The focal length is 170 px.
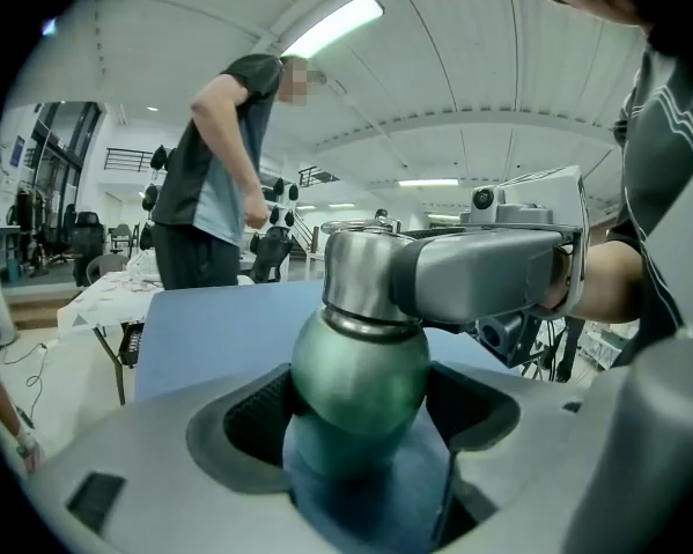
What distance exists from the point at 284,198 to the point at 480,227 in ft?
9.347

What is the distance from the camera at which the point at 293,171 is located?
291.5 centimetres

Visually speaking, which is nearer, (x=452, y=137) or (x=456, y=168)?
(x=452, y=137)

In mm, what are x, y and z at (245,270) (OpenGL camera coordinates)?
(-1336, 96, -2158)

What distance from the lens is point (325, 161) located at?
10.936 feet

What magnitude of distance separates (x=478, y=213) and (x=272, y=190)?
111.82 inches

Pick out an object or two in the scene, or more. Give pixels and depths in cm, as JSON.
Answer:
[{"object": "bottle", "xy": [358, 359], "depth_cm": 8.1}]

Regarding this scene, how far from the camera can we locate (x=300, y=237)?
6.430 metres

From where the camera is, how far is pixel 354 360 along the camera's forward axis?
82mm

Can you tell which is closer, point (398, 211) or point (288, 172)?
point (288, 172)

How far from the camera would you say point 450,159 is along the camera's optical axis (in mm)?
2485

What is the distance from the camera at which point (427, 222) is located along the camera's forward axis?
4.810 m

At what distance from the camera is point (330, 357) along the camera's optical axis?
8.5cm

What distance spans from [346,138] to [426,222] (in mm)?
3400

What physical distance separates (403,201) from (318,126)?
3213 mm

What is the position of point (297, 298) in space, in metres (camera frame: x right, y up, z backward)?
(-0.117, -0.053, -0.411)

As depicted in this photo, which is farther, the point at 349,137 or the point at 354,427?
the point at 349,137

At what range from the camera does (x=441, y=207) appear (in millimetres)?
4463
